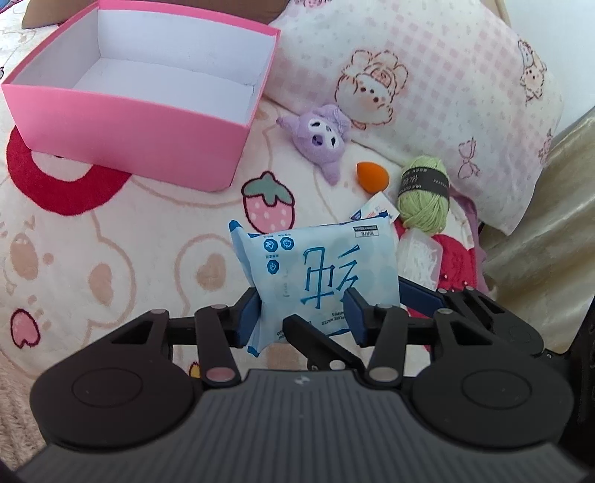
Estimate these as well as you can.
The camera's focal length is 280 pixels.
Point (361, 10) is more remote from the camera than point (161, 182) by 4 cm.
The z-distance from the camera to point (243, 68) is 34 cm.
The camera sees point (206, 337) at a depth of 8 cm.
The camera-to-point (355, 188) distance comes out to 36 cm.
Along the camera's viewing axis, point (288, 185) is 32 cm out.
